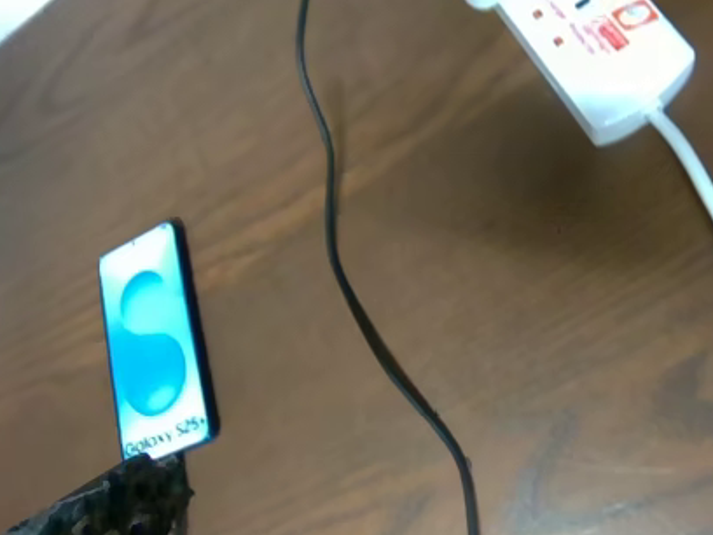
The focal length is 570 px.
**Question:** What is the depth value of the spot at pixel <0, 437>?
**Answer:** 45.4 cm

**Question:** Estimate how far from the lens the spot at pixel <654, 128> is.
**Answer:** 28.7 cm

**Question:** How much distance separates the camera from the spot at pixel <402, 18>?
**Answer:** 38.0 cm

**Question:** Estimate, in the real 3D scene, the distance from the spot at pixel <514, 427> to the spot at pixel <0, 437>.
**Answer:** 38.6 cm

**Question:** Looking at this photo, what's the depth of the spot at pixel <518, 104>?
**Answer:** 32.7 cm

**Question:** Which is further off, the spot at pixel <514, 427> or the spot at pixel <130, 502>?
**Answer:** the spot at pixel <514, 427>

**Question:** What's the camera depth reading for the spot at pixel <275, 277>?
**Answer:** 37.7 cm

